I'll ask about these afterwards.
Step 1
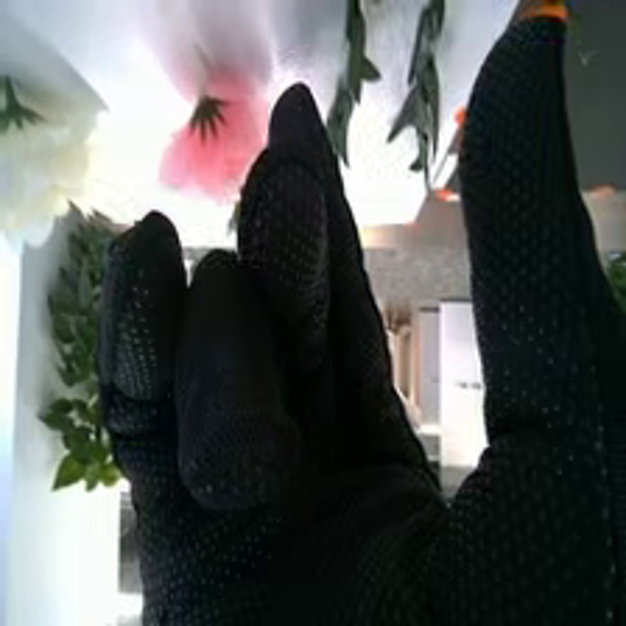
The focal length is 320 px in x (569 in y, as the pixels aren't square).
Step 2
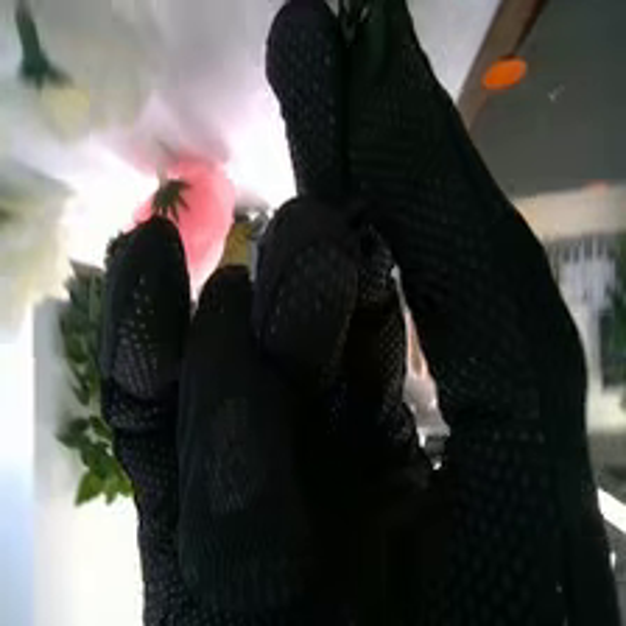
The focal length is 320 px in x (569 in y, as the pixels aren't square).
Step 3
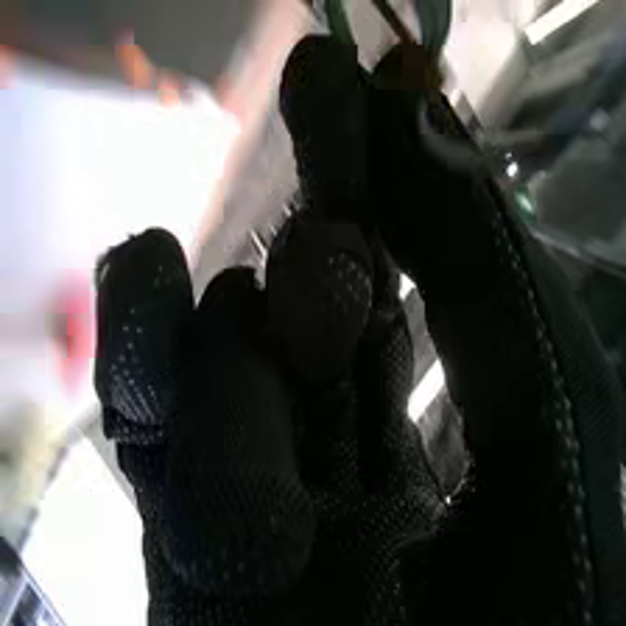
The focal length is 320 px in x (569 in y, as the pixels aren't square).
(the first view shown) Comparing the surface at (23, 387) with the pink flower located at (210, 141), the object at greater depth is the surface at (23, 387).
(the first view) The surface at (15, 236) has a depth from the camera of 14 centimeters.
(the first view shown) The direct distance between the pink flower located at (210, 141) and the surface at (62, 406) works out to 308 centimeters.
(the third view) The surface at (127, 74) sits 20 centimeters from the camera.
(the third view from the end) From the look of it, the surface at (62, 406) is 247 centimeters from the camera.
